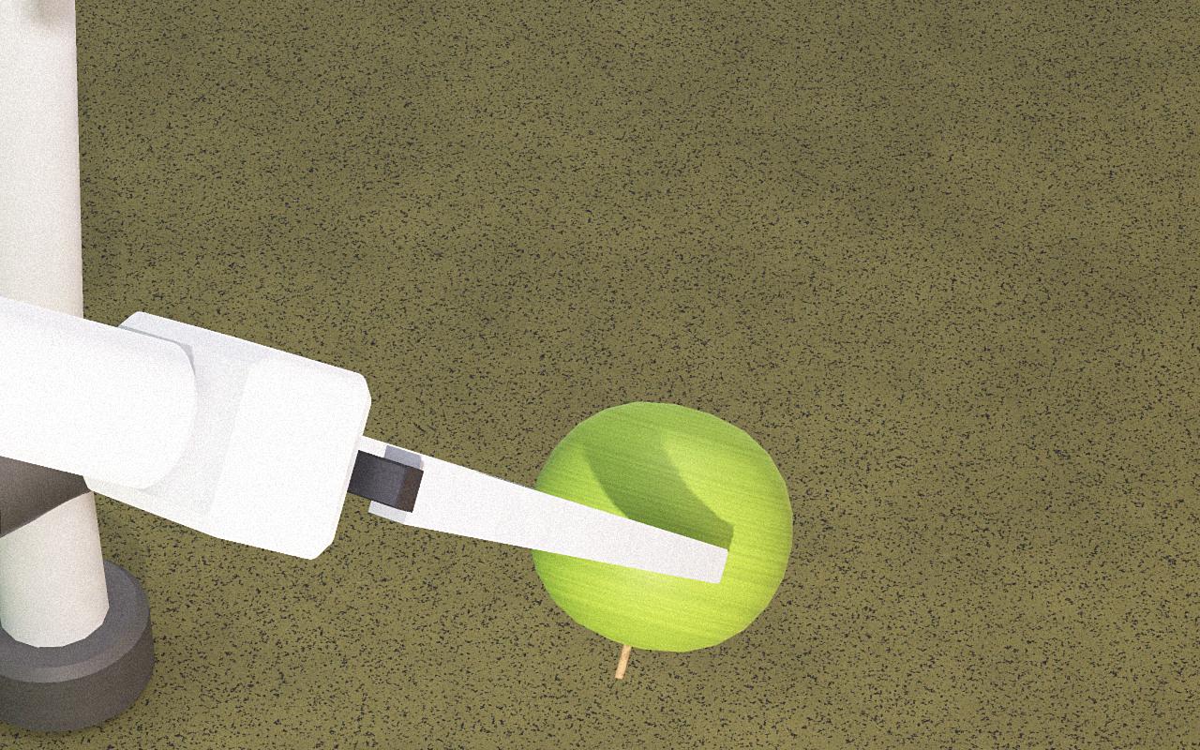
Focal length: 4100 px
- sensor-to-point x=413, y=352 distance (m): 1.77
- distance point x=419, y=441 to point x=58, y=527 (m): 0.22
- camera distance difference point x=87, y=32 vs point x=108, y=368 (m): 0.89
